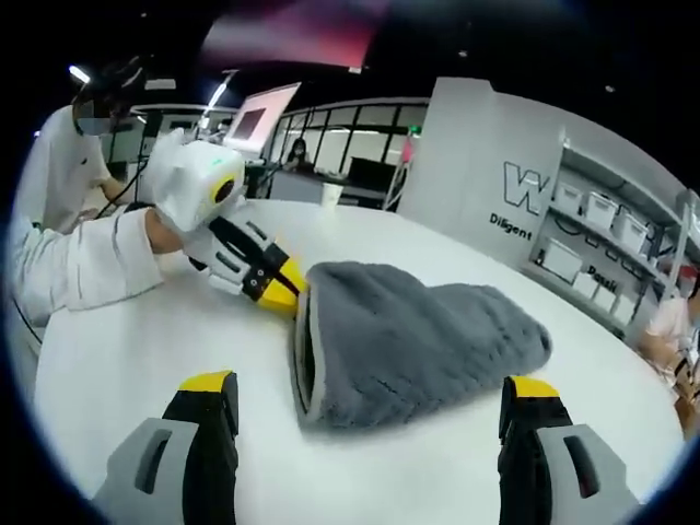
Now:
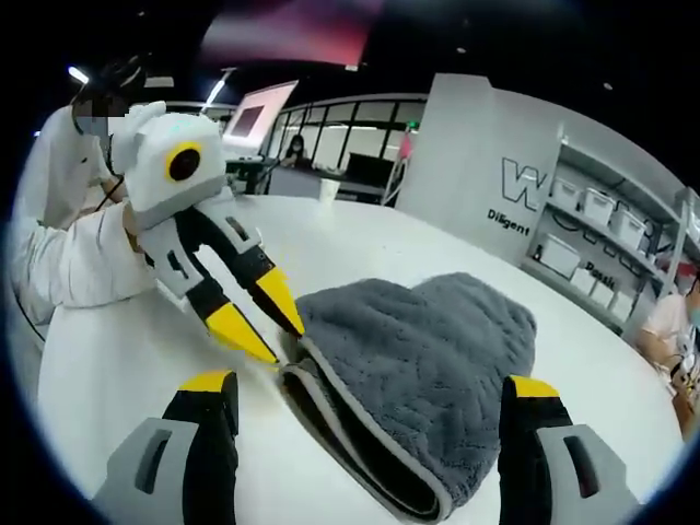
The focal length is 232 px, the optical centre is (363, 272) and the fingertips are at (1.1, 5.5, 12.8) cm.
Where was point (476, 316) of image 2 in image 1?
[479, 317]
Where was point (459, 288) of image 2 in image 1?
[464, 294]
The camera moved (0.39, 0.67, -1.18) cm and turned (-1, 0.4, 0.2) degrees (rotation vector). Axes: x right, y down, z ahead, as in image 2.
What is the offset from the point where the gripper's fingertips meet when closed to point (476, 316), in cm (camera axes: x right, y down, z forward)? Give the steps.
Same point in image 1: (479, 317)
Lens distortion: small
Without the rotation = (479, 317) rotated by (1, -0.4, -0.2) degrees = (477, 312)
Shift in y = 312 - 316 = -4 px, too small to triangulate
Depth by eye ≈ 26.1 cm
Right of the camera ≈ 14.0 cm
Down from the camera ≈ 5.5 cm
Offset = (right, down, depth) - fingertips = (14.0, 5.5, 26.1) - (1.1, 5.5, 12.8) = (12.9, 0.0, 13.3) cm
Is that point where the fingertips would close? no
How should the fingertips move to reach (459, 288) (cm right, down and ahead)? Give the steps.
Same point in image 1: (464, 294)
Lens distortion: small
Without the rotation = (464, 294) rotated by (1, -0.4, -0.2) degrees = (462, 290)
Shift in x = 462 - 459 = 3 px, too small to triangulate
Depth by eye ≈ 33.2 cm
Right of the camera ≈ 14.7 cm
Down from the camera ≈ 2.4 cm
Offset = (right, down, depth) - fingertips = (14.7, 2.4, 33.2) - (1.1, 5.5, 12.8) = (13.6, -3.1, 20.4) cm
Is that point where the fingertips would close? no
